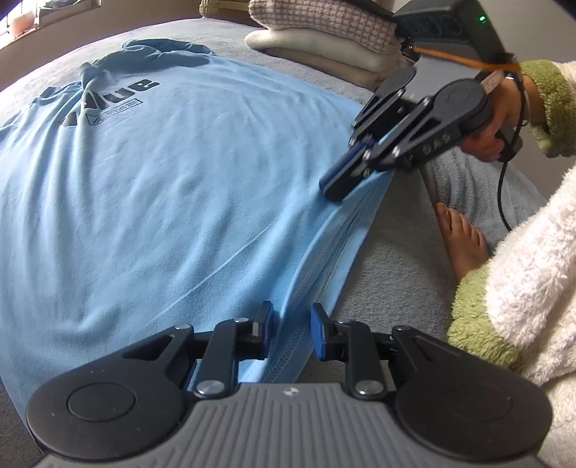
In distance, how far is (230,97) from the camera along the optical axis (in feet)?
0.96

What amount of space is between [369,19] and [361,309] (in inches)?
17.66

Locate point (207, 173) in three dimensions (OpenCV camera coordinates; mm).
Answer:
(-69, -55, 205)

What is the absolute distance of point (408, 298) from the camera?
0.19 metres

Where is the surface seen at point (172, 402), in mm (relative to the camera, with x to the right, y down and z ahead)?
(-28, 37, 49)

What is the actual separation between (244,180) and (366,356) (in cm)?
17.3

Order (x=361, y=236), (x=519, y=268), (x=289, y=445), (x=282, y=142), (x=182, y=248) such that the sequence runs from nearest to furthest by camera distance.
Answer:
(x=289, y=445)
(x=519, y=268)
(x=182, y=248)
(x=361, y=236)
(x=282, y=142)

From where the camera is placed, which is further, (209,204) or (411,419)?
(209,204)

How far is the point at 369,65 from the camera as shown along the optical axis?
15.28 inches

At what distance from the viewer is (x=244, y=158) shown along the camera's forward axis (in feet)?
0.74

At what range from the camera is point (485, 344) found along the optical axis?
5.27 inches

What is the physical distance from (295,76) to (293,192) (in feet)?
0.96

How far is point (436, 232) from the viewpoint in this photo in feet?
0.79

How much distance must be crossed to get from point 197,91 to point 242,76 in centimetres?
9.1

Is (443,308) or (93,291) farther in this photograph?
(443,308)

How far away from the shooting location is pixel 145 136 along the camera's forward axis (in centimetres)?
21.6

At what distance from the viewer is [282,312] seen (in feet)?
0.50

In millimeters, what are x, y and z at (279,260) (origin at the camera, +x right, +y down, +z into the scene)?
(-9, 13, 182)

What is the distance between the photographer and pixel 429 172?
0.966ft

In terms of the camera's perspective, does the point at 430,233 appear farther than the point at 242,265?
Yes

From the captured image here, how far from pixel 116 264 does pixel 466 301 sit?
0.815 ft

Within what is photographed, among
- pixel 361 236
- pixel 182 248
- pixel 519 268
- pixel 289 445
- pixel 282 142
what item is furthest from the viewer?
pixel 282 142

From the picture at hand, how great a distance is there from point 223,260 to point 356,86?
419 millimetres
